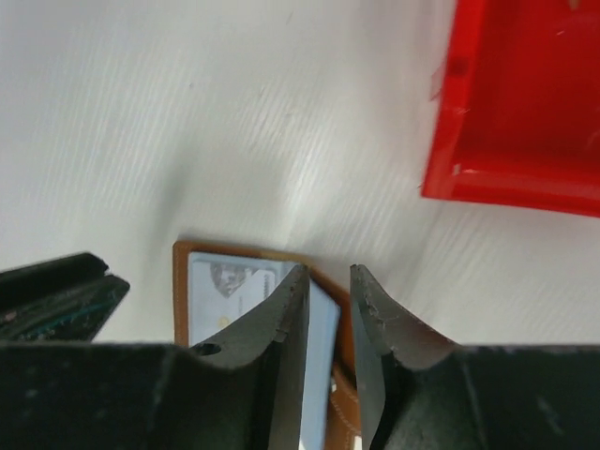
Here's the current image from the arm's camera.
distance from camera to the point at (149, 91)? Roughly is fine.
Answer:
about 26 cm
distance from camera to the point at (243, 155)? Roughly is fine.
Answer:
about 25 cm
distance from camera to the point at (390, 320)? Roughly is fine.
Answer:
about 9 cm
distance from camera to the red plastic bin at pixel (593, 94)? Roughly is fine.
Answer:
about 20 cm
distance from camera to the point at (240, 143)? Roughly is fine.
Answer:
about 25 cm
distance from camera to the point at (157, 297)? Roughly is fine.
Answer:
about 29 cm
